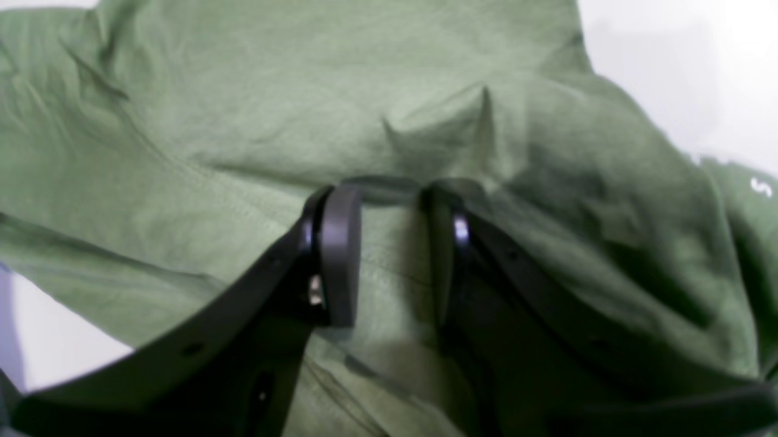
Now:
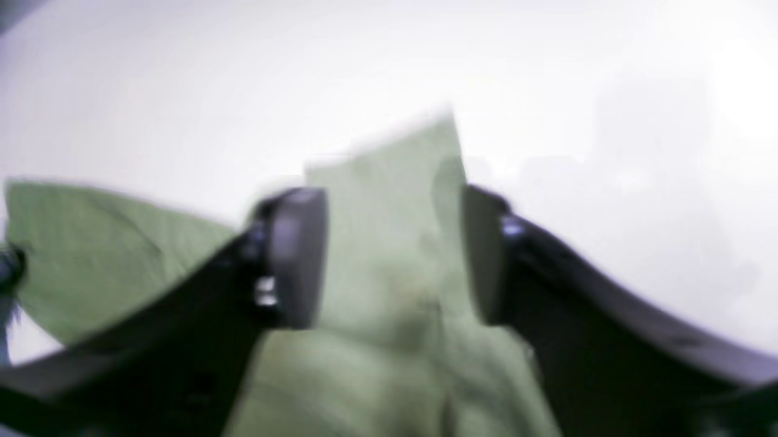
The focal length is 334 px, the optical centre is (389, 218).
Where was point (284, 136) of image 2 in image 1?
out of view
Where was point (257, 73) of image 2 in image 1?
out of view
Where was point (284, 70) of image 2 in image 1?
out of view
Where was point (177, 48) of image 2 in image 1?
out of view
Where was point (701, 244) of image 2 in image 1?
out of view
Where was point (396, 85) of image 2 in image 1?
out of view
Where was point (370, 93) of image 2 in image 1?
out of view
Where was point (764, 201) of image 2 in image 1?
out of view
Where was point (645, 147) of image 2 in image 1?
out of view
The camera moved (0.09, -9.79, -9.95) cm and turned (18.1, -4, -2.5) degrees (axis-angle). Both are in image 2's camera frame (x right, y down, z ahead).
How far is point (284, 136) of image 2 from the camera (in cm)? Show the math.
Same point in image 1: out of view, so can't triangulate
Depth by eye ≈ 27.6 cm
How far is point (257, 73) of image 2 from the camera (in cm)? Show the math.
Same point in image 1: out of view, so can't triangulate
Depth by eye ≈ 29.2 cm
